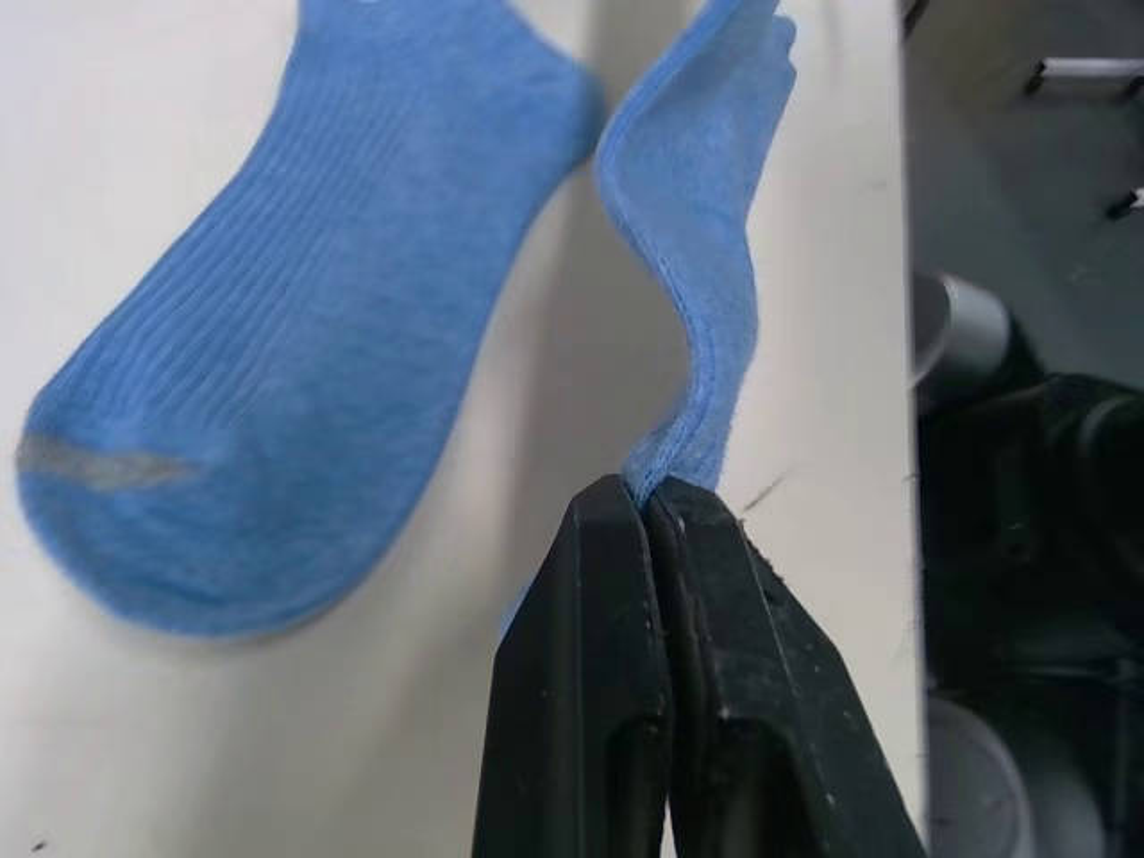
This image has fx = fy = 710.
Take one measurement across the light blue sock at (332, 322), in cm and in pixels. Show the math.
Actual span ~ 8.0 cm
Opposite edges: (190, 227), (457, 406)
Apparent span = sqrt((457 - 190)**2 + (406 - 227)**2) = 321 px
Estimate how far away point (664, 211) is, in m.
0.124
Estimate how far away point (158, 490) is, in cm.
14.0
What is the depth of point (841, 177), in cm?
23.6
